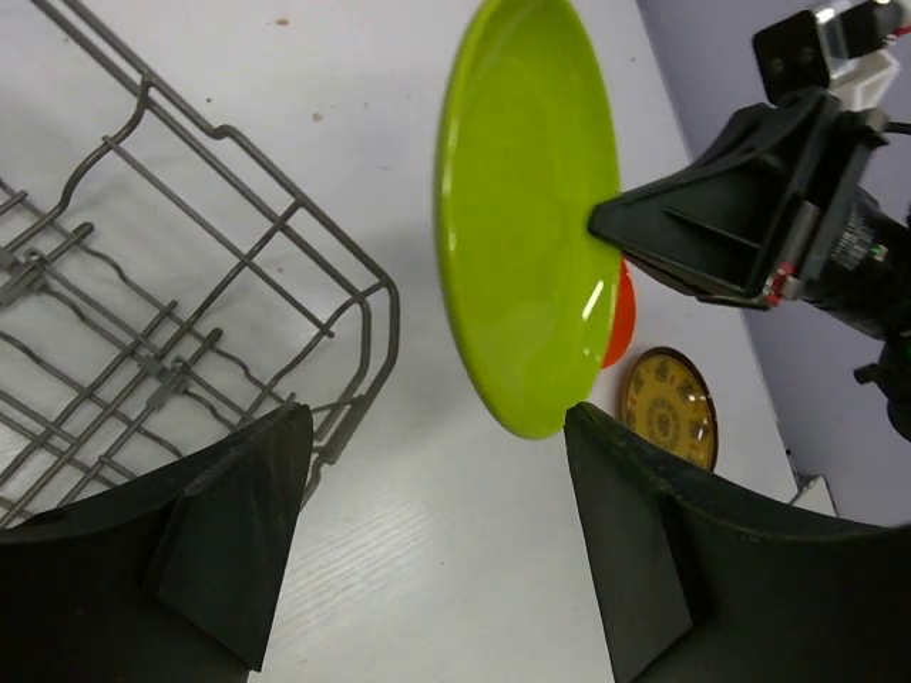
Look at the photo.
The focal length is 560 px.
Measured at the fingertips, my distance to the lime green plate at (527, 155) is 0.11 m.
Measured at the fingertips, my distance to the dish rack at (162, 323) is 0.22 m.
